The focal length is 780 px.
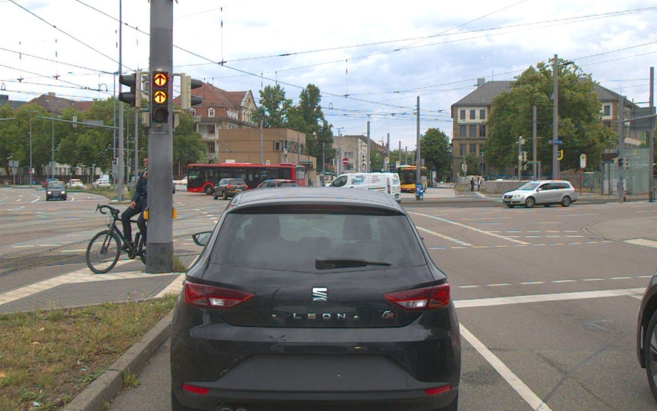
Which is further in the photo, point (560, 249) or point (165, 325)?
point (560, 249)

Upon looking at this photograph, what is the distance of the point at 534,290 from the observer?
11.5m

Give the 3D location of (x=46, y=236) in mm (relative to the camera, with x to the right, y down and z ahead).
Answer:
(-8335, 868, 23038)

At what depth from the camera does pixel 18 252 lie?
17613 millimetres

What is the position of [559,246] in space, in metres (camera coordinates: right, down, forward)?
(5.96, 1.01, 20.28)

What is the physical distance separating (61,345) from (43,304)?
10.7ft

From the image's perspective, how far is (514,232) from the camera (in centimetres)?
2507

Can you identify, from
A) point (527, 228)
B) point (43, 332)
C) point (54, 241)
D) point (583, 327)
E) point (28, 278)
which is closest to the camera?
point (43, 332)

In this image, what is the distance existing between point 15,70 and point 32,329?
75.6 ft

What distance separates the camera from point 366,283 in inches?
167

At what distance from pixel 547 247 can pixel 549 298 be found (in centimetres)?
941

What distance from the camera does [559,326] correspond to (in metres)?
8.72

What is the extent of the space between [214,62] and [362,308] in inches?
937

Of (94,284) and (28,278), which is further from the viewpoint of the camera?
(28,278)

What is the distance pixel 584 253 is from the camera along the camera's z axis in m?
18.3

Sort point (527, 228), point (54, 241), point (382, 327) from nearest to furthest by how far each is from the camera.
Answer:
point (382, 327)
point (54, 241)
point (527, 228)

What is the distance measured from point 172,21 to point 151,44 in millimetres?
550

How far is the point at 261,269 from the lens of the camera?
4.32m

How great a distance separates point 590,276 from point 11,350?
1016 centimetres

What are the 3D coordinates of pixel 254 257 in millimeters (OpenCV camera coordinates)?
(-408, 273, 4334)

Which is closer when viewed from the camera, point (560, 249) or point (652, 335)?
point (652, 335)

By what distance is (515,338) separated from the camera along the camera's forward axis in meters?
7.83

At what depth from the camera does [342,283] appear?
13.9 ft
